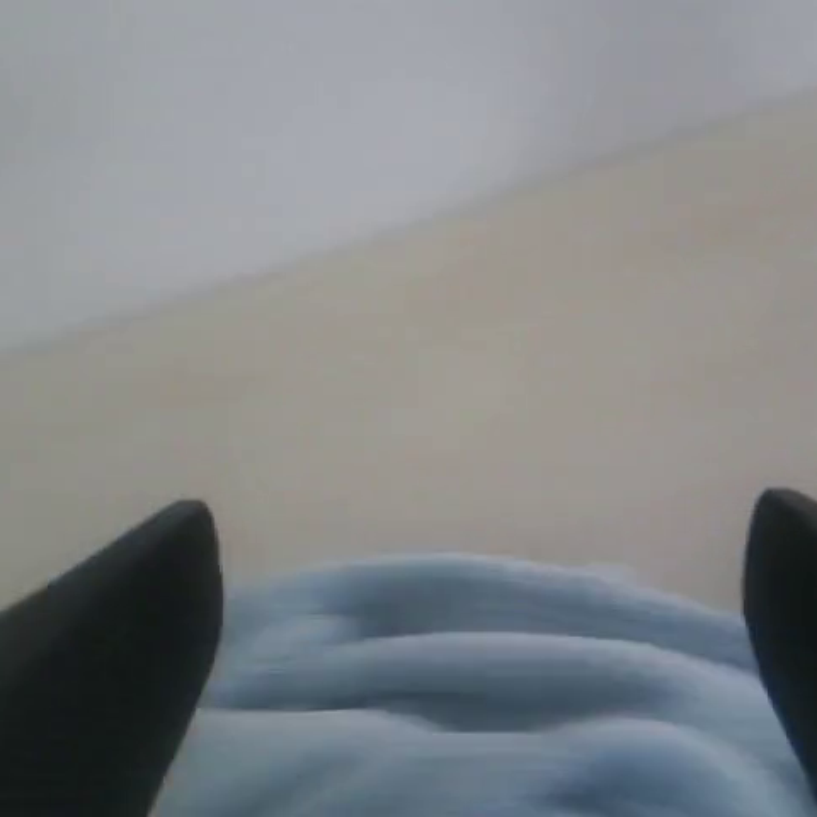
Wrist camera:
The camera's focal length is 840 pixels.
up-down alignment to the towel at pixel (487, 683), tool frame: down 0.150 meters
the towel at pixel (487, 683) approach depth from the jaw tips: 0.155 meters
